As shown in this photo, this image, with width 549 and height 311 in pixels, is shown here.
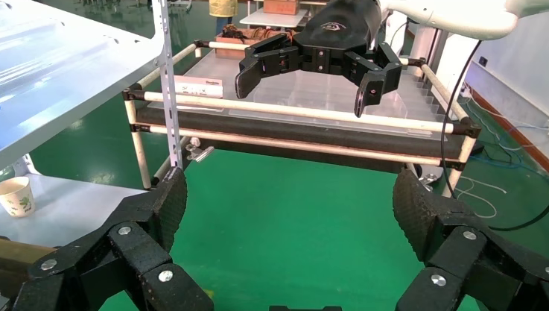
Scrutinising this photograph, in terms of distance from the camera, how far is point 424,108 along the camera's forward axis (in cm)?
113.8

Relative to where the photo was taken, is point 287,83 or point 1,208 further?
point 287,83

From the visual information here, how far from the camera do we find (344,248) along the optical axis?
0.610 meters

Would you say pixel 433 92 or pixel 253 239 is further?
pixel 433 92

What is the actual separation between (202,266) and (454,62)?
1528mm

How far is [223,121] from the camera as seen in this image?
1067 millimetres

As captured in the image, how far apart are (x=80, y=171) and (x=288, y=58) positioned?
2.146 metres

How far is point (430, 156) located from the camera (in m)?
0.970

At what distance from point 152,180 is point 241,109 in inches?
21.67

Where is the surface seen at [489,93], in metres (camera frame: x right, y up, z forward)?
(1.966, 0.565, 2.948)

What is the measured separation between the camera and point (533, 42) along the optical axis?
2481 mm

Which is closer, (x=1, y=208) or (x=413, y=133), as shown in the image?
(x=1, y=208)

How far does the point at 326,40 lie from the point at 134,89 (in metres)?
0.913

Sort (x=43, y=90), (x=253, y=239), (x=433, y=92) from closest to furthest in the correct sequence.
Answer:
1. (x=43, y=90)
2. (x=253, y=239)
3. (x=433, y=92)

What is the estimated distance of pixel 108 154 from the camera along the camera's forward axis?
2231 millimetres

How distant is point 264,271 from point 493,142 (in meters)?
2.663

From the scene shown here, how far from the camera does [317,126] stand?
104.3 centimetres

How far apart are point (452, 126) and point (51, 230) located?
42.83 inches

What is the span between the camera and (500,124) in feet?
9.041

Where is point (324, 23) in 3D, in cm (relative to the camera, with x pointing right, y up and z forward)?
(5.3, 13.9, 34.3)

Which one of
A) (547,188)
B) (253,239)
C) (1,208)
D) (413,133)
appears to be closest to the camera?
(253,239)

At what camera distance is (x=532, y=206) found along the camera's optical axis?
192.4cm

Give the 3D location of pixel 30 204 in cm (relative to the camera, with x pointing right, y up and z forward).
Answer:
(-61.5, -12.4, 80.5)
